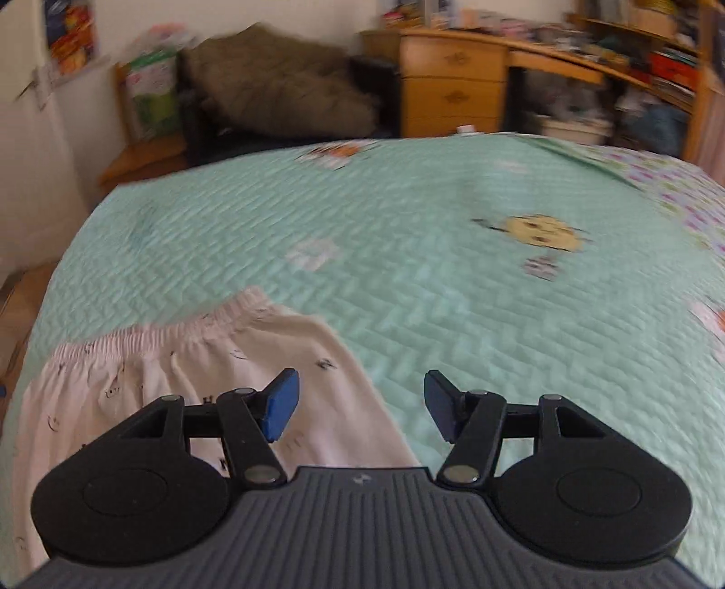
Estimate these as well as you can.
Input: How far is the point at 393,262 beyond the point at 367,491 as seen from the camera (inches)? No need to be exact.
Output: About 10 inches.
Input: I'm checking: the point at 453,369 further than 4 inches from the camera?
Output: yep
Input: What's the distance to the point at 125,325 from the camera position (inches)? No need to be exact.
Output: It's 10 inches away.
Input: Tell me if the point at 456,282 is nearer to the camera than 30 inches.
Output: yep
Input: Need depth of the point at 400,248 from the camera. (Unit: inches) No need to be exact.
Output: Depth: 13 inches.
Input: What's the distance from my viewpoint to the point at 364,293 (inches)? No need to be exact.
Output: 12 inches, roughly.
